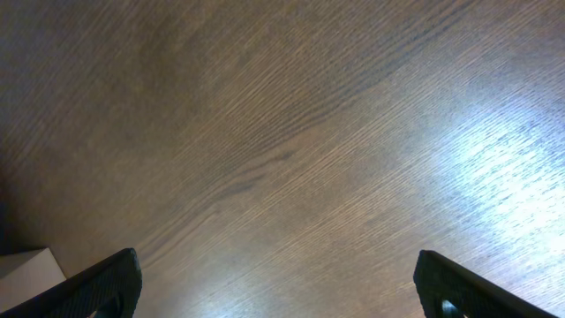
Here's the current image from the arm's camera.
What's farther from the viewpoint: the spot at pixel [28, 95] or the spot at pixel [414, 48]? Reply in plain English.
Answer:
The spot at pixel [28, 95].
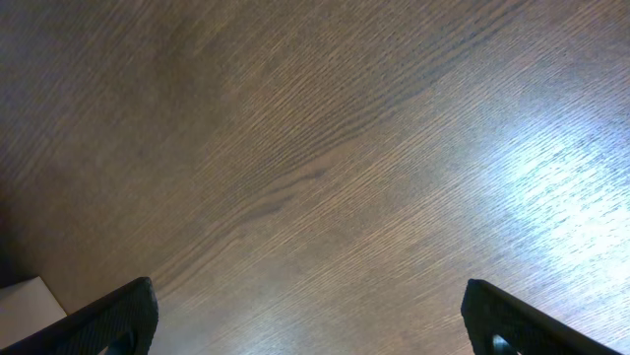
What's farther from the viewpoint: the spot at pixel [112, 319] or the spot at pixel [585, 148]? Reply in plain English.
Answer:
The spot at pixel [585, 148].
